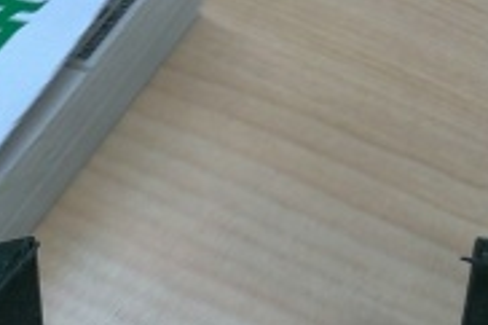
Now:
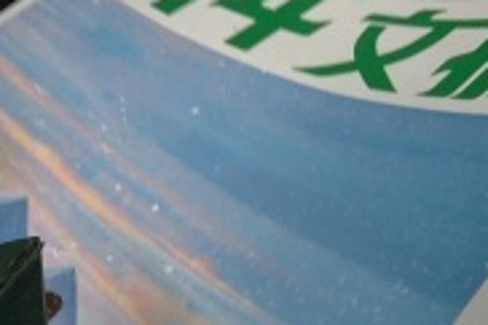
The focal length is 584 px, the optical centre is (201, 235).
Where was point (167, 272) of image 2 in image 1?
out of view
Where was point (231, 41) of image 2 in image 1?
out of view
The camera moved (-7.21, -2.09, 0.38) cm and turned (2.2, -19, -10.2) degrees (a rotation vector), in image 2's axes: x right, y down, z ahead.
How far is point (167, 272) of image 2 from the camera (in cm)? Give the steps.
Same point in image 1: out of view, so can't triangulate
Estimated depth: about 11.1 cm
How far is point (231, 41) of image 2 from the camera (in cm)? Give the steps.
Same point in image 1: out of view, so can't triangulate
Estimated depth: about 16.6 cm
